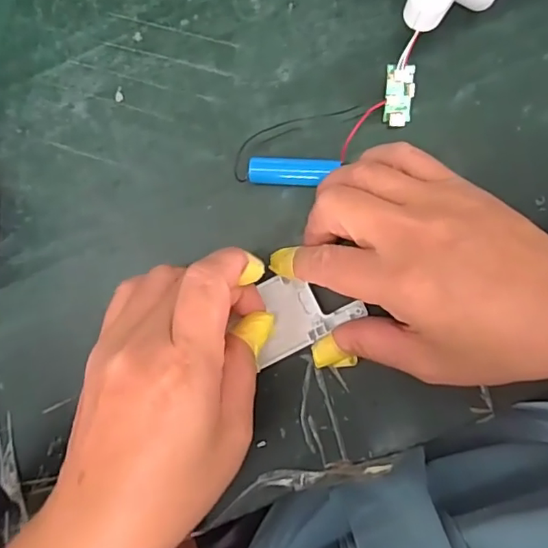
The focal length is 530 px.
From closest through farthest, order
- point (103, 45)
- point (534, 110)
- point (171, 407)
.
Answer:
point (171, 407) < point (534, 110) < point (103, 45)

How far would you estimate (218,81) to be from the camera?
29.0cm

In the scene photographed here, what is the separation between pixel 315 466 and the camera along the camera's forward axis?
29.6 centimetres

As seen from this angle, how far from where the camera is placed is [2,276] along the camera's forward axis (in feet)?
1.040

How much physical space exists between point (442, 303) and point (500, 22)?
0.165 metres

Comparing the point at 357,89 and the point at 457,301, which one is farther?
the point at 357,89

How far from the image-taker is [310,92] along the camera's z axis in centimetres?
28.2

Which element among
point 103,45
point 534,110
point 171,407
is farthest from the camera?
point 103,45

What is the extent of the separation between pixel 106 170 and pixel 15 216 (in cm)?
6.1

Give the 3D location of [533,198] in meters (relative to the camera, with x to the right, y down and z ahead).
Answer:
(0.135, -0.041, 0.269)

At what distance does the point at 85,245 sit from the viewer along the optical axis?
0.307 m

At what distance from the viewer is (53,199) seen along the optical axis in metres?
0.307

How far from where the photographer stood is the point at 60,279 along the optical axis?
309mm

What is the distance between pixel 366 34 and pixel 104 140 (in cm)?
16.3

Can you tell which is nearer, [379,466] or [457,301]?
[457,301]

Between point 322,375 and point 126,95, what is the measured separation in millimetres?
192

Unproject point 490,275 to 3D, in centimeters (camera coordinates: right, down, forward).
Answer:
(8.7, -0.1, 21.5)

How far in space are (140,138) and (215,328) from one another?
133mm

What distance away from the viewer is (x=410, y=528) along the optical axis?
0.287m

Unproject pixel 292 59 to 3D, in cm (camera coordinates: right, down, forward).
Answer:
(1.0, -12.4, 28.4)

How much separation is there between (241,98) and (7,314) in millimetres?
181

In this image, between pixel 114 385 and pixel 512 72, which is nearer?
pixel 114 385

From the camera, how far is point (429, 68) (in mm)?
273
